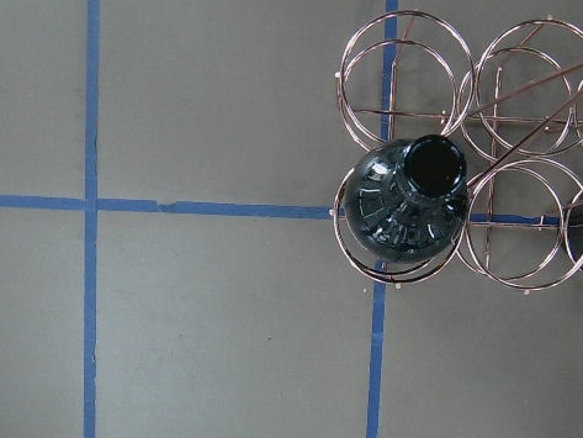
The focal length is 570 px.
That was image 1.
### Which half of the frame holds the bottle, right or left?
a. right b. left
a

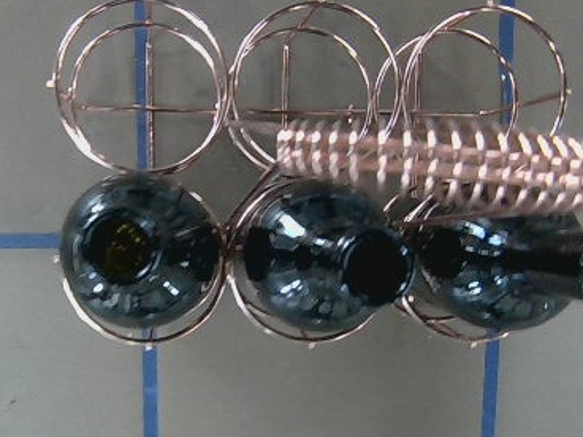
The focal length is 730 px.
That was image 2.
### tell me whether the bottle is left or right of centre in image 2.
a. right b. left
b

